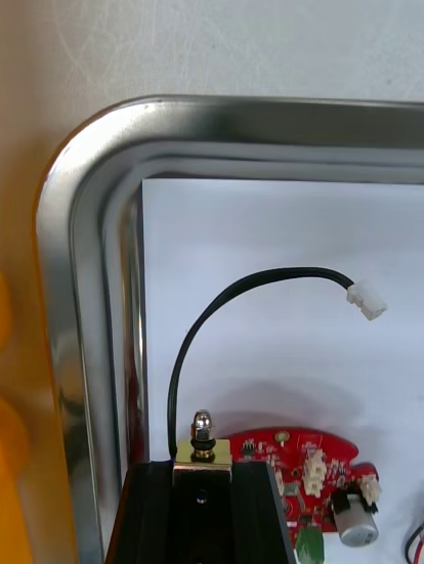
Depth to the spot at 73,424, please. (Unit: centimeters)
13.6
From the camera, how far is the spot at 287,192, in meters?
0.143
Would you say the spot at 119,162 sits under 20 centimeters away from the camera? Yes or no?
yes
